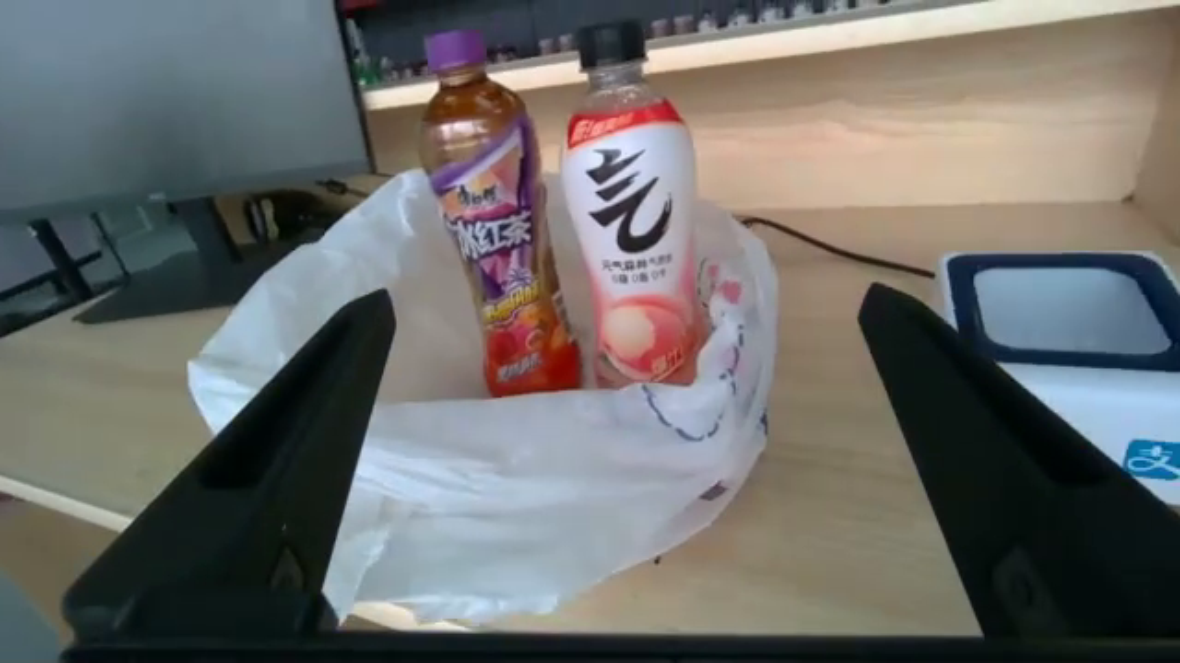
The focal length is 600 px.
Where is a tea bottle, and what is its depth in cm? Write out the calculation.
Position in the image: (493, 240)
Edges: (444, 223), (544, 203)
Size in the image = sqrt((544 - 444)**2 + (223 - 203)**2) = 102 px
Actual size ~ 5.6 cm
Depth = focal length * actual size / size in the image = 600 * 5.6 / 102 = 32.9 cm
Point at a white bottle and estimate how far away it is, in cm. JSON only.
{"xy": [635, 220], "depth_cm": 28.4}
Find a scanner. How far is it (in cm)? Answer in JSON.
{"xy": [1068, 341], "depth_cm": 26.9}
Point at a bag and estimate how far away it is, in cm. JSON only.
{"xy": [535, 498], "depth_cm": 22.8}
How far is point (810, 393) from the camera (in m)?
0.356
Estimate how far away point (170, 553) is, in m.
0.065
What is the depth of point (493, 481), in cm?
23.0
